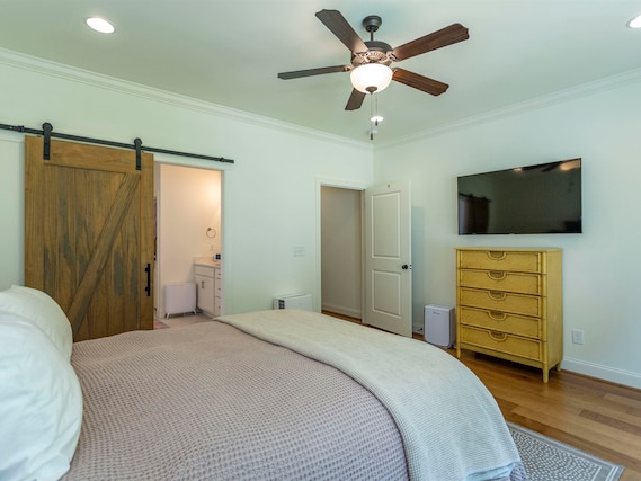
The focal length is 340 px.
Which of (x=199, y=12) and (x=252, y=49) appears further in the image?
(x=252, y=49)

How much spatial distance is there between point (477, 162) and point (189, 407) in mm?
3680

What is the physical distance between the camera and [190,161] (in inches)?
131

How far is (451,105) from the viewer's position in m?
3.39

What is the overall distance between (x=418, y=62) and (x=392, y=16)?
614 millimetres

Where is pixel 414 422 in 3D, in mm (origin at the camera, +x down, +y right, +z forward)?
(625, 322, 1162)

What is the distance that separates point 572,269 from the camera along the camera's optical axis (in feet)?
10.0

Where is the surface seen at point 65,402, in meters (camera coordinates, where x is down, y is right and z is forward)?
(0.45, -0.70, 0.97)

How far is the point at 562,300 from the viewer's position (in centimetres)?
312

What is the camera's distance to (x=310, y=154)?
425 cm

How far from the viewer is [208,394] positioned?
4.02 feet

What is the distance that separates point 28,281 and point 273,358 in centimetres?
215

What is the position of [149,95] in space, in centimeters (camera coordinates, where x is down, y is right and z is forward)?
(-129, -152, 310)

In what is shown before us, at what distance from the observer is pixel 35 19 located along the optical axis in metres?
2.16

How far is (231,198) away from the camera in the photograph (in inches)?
142

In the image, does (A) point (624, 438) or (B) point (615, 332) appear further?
(B) point (615, 332)

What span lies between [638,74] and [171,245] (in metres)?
5.74

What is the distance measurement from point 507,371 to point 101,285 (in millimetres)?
3636

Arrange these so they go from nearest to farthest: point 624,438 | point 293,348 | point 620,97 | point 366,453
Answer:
point 366,453, point 293,348, point 624,438, point 620,97

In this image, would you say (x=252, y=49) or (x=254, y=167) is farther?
(x=254, y=167)

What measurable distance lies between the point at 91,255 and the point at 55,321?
1.34 metres

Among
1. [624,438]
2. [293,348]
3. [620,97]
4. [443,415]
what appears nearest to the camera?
[443,415]

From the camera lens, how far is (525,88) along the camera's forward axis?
2997 millimetres
